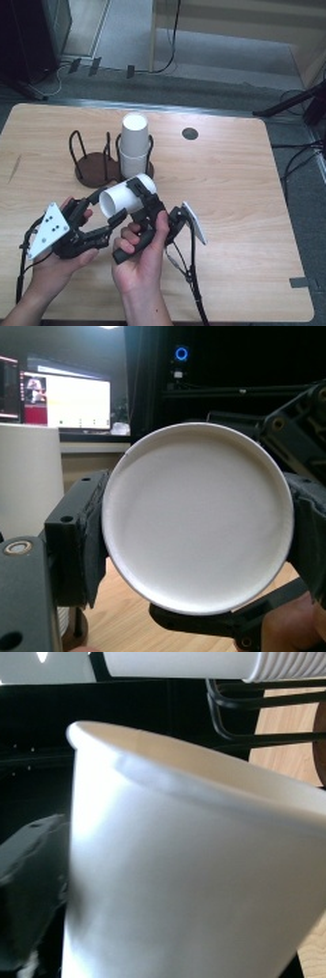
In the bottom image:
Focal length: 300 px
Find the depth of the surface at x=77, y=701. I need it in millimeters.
1352 mm

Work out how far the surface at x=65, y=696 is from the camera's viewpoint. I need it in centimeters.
133.7 cm

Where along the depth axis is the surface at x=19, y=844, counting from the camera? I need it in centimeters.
7.4 cm

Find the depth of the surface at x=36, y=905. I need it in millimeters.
71 mm

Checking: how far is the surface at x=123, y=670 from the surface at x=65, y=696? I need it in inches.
51.4 in

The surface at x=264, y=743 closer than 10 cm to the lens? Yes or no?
No

